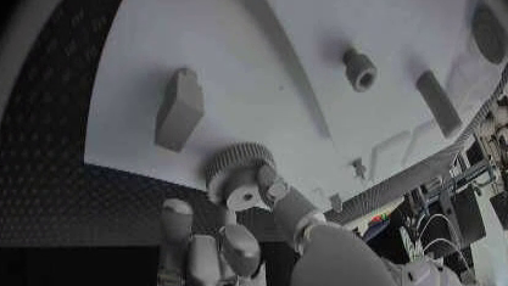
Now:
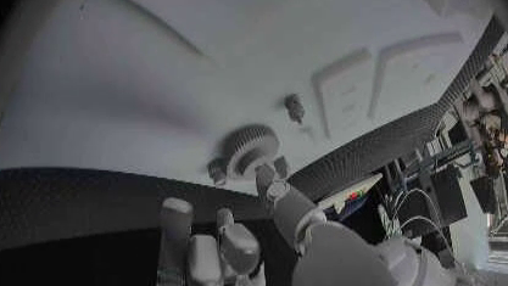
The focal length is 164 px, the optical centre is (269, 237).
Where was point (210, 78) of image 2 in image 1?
[321, 150]
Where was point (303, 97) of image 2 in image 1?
[364, 159]
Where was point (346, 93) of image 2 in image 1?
[391, 155]
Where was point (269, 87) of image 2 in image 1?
[349, 155]
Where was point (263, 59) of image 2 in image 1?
[352, 141]
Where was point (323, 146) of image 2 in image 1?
[365, 185]
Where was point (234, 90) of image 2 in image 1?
[330, 157]
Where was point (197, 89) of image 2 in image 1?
[312, 155]
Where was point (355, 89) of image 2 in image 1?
[396, 152]
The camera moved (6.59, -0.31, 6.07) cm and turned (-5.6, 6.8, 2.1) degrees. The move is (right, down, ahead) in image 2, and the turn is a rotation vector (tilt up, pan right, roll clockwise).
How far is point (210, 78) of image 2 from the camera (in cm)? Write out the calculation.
Same point in image 1: (321, 150)
Lens distortion: too large to triangulate
Depth by eye ≈ 7.8 cm
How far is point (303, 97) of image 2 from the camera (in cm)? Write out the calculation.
Same point in image 1: (364, 159)
Lens distortion: too large to triangulate
Depth by eye ≈ 12.4 cm
